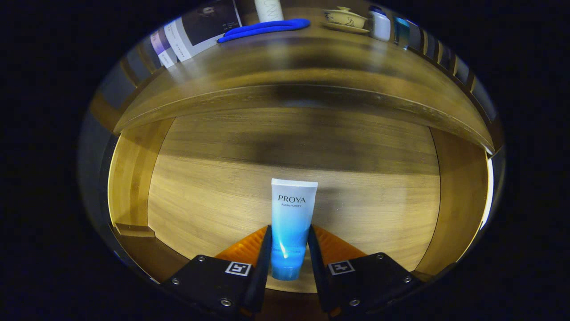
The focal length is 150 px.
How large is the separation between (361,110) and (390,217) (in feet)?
0.543

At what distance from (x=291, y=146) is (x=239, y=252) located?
0.136 meters

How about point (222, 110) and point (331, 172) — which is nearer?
point (331, 172)

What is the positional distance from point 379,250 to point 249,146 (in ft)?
0.722

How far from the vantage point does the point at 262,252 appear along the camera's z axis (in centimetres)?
9.2

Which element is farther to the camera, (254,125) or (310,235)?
(254,125)

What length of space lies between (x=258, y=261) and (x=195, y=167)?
0.163m

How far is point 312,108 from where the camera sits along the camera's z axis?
0.183 m

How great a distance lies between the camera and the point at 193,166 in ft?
0.573

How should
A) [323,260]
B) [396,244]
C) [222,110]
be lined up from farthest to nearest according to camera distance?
[222,110] > [396,244] > [323,260]

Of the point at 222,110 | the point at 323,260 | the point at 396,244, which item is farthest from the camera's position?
the point at 222,110

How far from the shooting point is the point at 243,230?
144 millimetres

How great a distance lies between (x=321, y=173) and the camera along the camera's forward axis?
6.13 inches

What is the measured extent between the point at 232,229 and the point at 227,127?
0.155 metres

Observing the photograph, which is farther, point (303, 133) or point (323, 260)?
point (303, 133)

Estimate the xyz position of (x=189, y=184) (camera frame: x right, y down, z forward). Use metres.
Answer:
(-0.137, 0.029, 0.167)

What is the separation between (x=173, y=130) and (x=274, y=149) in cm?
20.7

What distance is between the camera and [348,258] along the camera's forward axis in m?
0.074

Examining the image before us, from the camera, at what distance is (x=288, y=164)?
0.162m

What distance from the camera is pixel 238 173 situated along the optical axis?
16.5 cm

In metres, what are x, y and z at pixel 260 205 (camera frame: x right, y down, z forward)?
(-0.030, 0.049, 0.152)

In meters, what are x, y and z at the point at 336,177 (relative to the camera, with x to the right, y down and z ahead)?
(0.052, 0.014, 0.152)

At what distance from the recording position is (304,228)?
0.117 m
